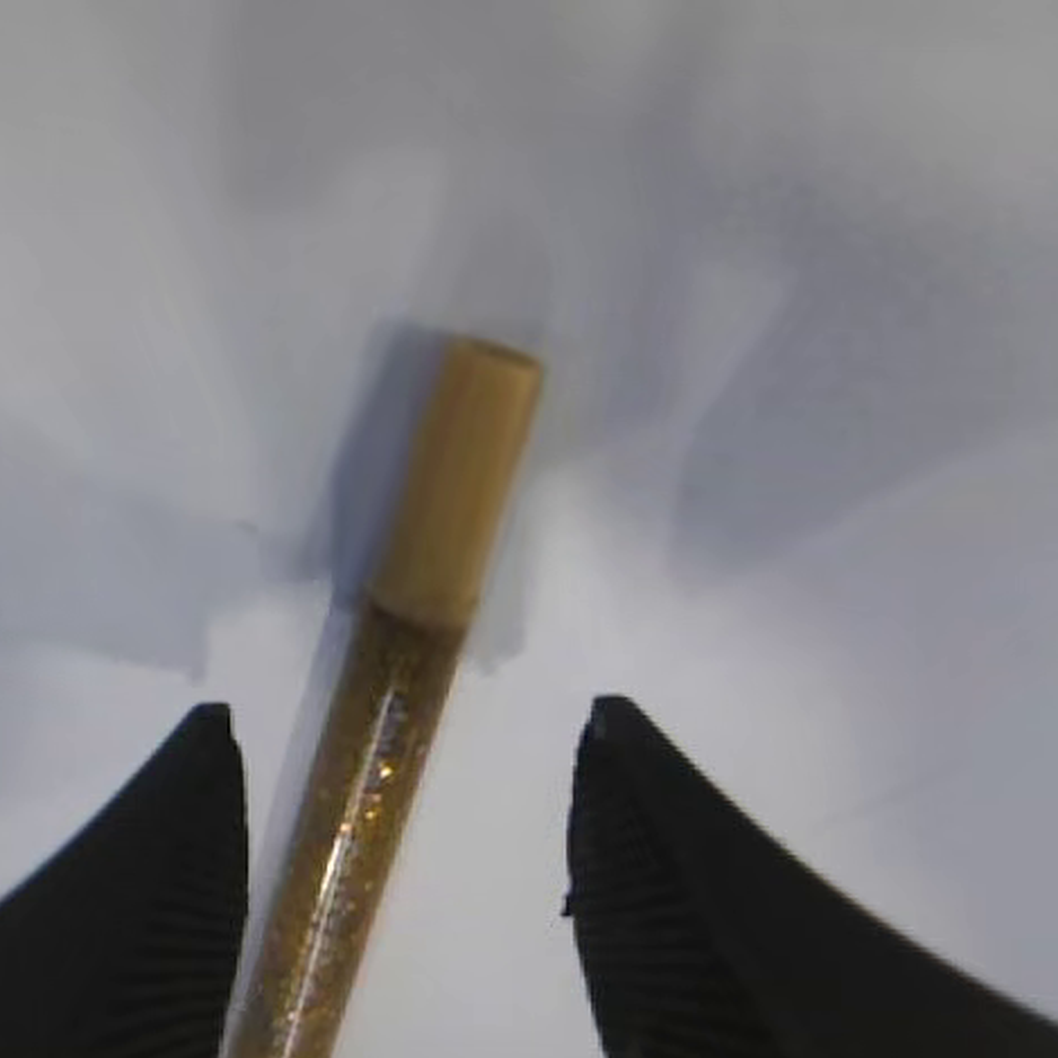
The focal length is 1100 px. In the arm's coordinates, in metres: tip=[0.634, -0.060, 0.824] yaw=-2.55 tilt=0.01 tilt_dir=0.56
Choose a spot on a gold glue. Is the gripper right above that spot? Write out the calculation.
Gold glue: pixel (389, 770)
Going straight down, the gripper lands at: (400, 652)
Error right in the image ≈ -0.001 m
Error up in the image ≈ -0.017 m
Image right, in the arm's axes = (cos(yaw), sin(yaw)) = (cos(-2.55), sin(-2.55)) = (-0.830, -0.558)
Image up, in the arm's axes = (-sin(yaw), cos(yaw)) = (0.558, -0.830)
Move = error right × image right + error up × image up = -0.001 × (-0.830, -0.558) + (-0.017) × (0.558, -0.830) = (-0.009, 0.015) m
New position = tip + move = (0.634, -0.060) + (-0.009, 0.015) = (0.625, -0.045) m
Distance to move = √((-0.009)² + 0.015²) = 0.017 m
Lined up (within 0.02 m)? 0.017 < 0.02, so yes
